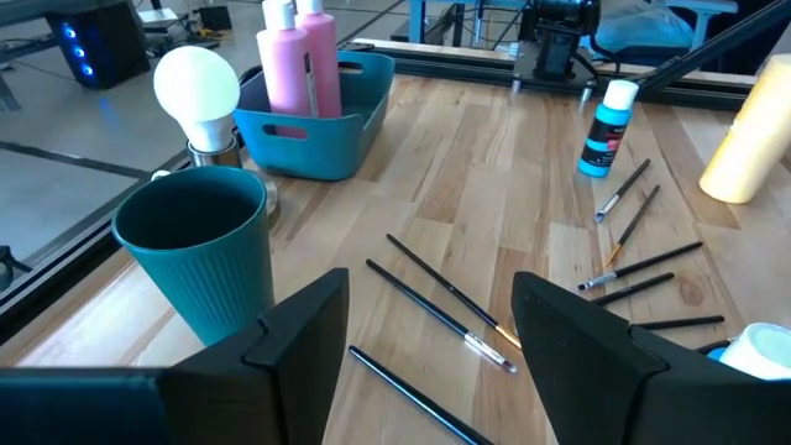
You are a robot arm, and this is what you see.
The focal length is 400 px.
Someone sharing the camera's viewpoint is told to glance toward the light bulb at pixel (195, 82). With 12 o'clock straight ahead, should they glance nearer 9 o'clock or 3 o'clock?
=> 9 o'clock
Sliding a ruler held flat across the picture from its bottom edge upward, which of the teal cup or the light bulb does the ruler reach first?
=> the teal cup
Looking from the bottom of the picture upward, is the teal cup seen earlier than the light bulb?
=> yes
